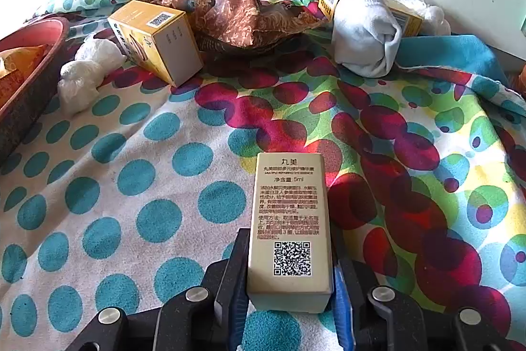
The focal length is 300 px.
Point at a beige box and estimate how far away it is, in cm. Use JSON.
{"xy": [290, 217], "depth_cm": 11.0}
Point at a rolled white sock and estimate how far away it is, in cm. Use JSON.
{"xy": [366, 40], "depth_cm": 20.0}
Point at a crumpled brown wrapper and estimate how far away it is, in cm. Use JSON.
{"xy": [243, 16], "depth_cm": 18.5}
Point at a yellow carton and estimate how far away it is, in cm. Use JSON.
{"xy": [157, 40], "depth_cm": 16.7}
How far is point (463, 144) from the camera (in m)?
0.168
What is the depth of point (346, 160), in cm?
15.1
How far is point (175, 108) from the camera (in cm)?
18.7
